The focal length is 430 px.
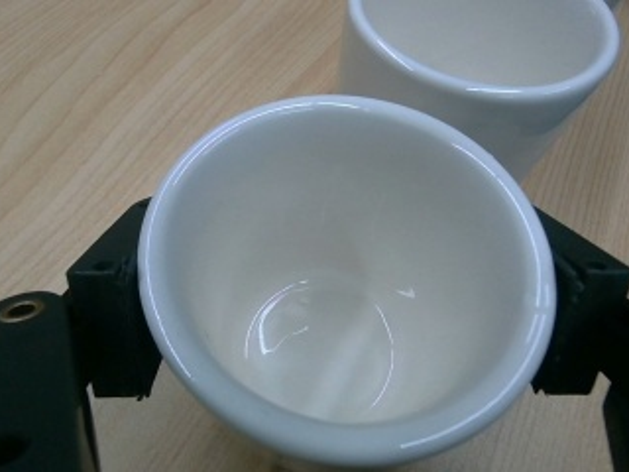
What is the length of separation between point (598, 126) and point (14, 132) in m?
0.242

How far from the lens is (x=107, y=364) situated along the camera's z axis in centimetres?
7.7

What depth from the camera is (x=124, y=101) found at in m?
0.176

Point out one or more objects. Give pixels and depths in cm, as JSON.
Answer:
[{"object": "held cup", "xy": [484, 67], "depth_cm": 13.1}]

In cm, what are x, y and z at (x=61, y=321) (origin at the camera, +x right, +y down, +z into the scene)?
(-4.1, 1.4, 6.7)

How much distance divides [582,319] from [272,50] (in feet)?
0.568

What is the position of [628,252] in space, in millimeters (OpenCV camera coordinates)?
(111, 6, 154)

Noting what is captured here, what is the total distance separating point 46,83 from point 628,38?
0.281 m

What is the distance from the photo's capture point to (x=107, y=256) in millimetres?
76

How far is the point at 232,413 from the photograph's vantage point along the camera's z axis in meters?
0.060

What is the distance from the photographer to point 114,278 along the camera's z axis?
0.071m

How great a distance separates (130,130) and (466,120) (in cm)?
13.2

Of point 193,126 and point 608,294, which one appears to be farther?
point 193,126

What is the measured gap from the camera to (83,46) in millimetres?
194

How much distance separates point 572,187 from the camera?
16.7cm

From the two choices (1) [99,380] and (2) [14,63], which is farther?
(2) [14,63]

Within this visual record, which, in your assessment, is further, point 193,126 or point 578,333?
point 193,126

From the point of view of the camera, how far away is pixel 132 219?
0.297ft
